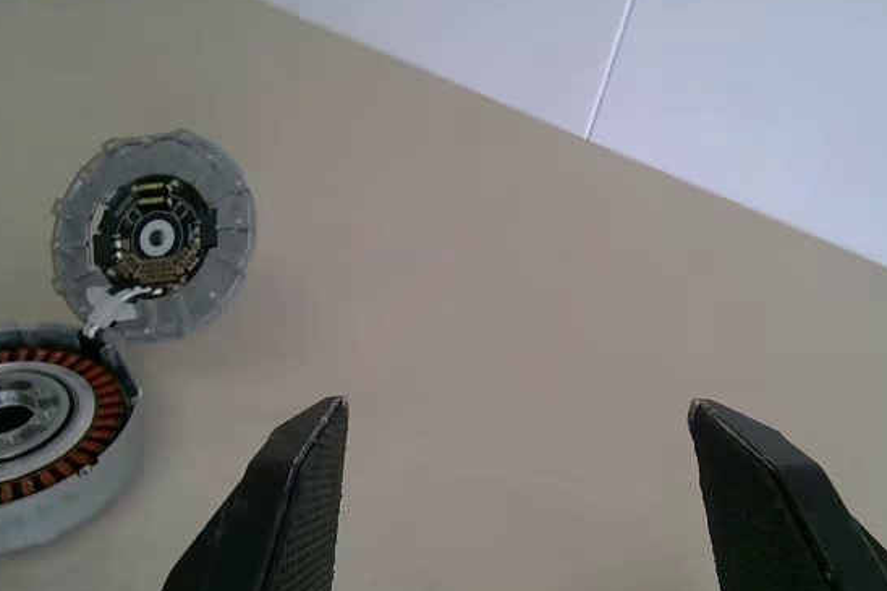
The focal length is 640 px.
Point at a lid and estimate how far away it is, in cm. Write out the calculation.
Position in the image: (154, 217)
Edges: (152, 135), (152, 339)
Size in pixels = 339 − 135 = 204 px
True size ≈ 8.3 cm
Distance = focal length × true size / size in pixels = 640 × 8.3 / 204 = 26.0 cm
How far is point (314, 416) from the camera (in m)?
0.10
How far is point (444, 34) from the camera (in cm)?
63.4
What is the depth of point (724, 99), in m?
0.51
